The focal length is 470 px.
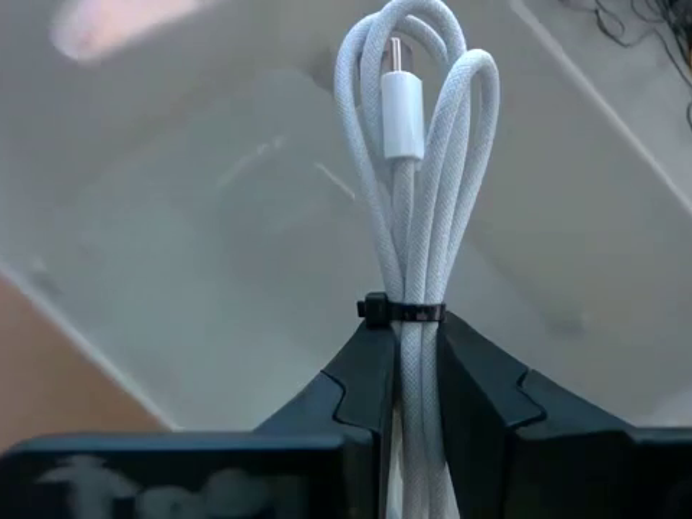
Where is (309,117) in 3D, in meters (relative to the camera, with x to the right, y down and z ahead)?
(-0.014, -0.057, 0.190)

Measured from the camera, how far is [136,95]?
0.553 ft

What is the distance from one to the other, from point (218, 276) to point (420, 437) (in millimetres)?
93

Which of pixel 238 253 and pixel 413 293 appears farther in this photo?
pixel 238 253

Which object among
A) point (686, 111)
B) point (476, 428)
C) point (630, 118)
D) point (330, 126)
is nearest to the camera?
point (476, 428)

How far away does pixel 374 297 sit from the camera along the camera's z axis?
0.100m

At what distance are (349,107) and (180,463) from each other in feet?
0.277

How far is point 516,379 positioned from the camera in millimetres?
71

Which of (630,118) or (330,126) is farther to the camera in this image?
(630,118)

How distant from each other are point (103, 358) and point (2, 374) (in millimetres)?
25

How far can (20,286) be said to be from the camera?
0.140 metres

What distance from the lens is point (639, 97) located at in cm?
179.3

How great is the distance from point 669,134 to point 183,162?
2193mm

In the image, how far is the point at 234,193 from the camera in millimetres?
168

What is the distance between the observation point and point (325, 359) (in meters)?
0.169

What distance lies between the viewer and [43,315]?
0.465 feet

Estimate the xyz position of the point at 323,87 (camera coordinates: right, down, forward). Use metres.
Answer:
(-0.009, -0.072, 0.195)
